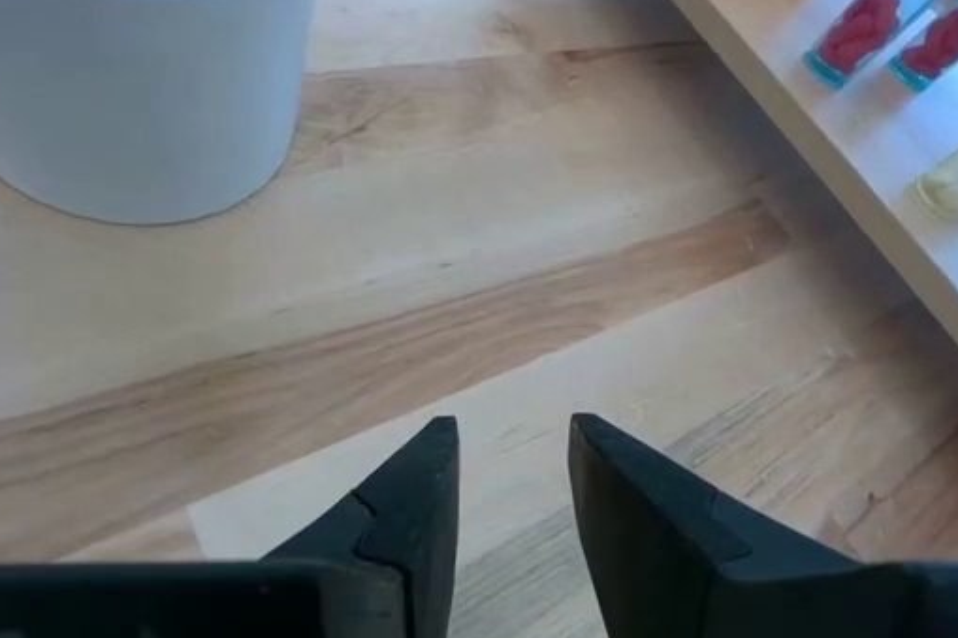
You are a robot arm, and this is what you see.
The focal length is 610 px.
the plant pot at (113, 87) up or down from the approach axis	Up
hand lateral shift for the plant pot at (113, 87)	Left: 83 millimeters
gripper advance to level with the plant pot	41 millimeters
